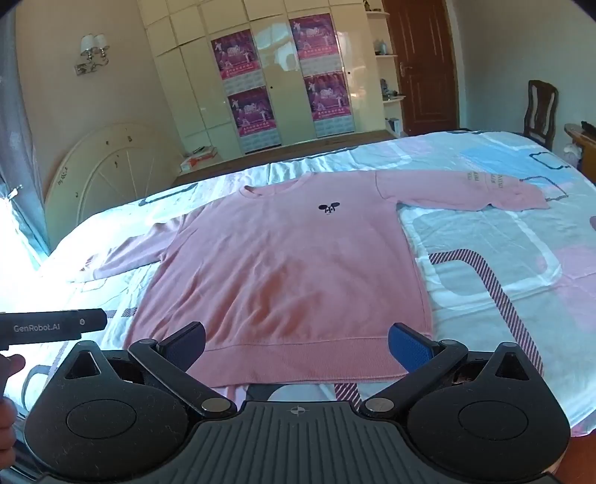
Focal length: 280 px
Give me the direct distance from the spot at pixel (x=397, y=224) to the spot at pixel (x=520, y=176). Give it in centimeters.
41.7 cm

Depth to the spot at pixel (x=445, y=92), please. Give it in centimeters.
268.6 cm

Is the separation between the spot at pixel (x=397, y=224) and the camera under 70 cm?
yes

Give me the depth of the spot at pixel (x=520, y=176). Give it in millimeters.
524 mm

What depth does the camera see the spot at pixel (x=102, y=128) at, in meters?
1.305 m

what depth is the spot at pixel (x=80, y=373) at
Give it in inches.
2.4 in

